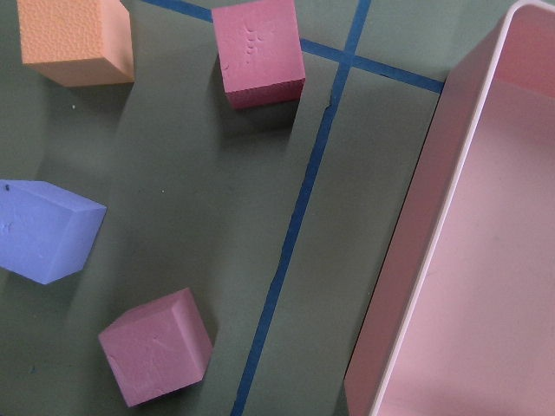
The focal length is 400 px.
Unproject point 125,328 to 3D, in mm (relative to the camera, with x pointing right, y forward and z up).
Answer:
(-114, 297, -90)

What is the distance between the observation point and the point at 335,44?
34.9cm

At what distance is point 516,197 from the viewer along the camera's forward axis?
353mm

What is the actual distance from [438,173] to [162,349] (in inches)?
9.38

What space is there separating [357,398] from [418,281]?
0.362ft

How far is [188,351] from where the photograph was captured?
300mm

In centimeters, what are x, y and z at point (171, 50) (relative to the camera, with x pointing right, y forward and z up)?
(-9.3, 34.8, 13.5)

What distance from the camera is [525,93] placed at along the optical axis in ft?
1.150

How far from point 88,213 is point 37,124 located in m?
0.102

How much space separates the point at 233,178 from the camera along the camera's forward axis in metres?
0.352

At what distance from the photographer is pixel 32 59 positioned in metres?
0.287

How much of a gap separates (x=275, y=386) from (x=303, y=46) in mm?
301

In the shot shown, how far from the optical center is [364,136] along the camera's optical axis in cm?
35.1

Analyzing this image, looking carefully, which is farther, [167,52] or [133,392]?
[167,52]

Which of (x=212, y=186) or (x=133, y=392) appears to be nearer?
(x=133, y=392)

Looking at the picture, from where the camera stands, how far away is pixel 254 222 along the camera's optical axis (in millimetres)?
354

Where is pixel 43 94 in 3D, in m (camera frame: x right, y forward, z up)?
(-0.204, 0.348, 0.097)

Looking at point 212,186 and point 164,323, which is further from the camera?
point 212,186

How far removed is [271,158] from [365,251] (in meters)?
0.117

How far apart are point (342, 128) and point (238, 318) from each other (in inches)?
7.55

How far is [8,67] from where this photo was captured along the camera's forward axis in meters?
0.347
